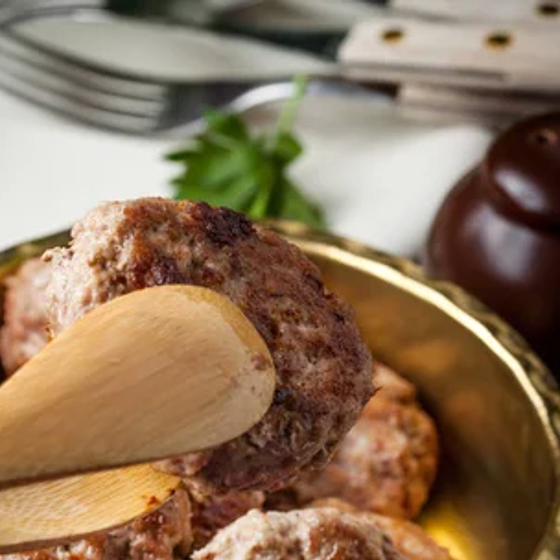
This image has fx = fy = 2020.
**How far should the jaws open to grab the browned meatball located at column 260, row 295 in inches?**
Maybe 2.2 in.

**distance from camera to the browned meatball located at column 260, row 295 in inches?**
I'd estimate 13.4 in.

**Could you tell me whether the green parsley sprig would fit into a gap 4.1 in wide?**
yep

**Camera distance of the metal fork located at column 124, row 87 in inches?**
Close to 22.7 in.

